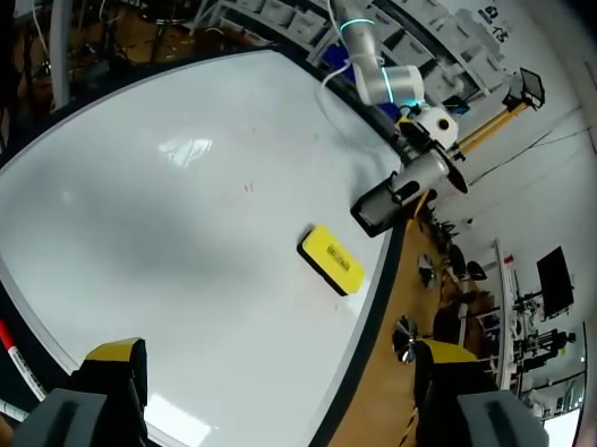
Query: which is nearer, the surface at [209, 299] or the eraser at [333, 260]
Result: the surface at [209, 299]
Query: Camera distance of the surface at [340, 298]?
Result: 34.9 cm
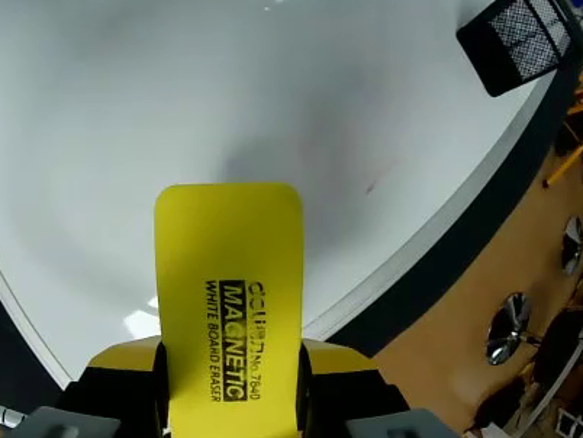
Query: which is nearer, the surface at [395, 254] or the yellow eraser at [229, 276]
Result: the yellow eraser at [229, 276]
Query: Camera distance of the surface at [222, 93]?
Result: 18.7 cm
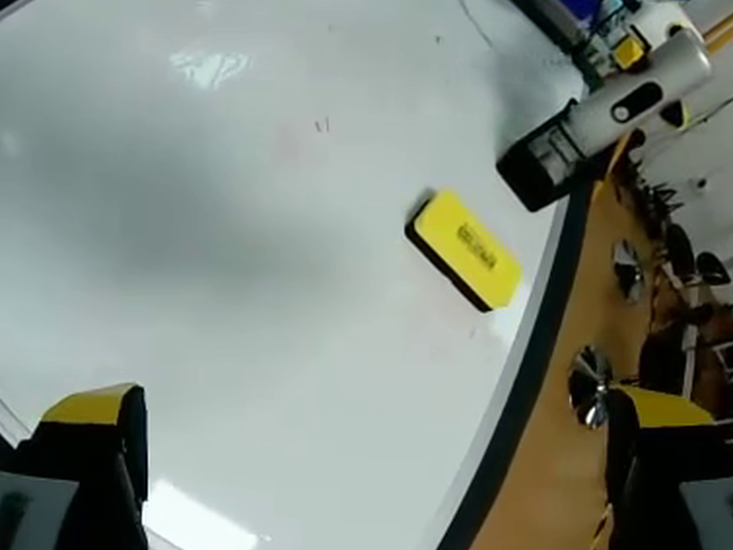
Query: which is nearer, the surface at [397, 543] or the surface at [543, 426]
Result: the surface at [397, 543]
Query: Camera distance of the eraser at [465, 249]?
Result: 33.6 cm
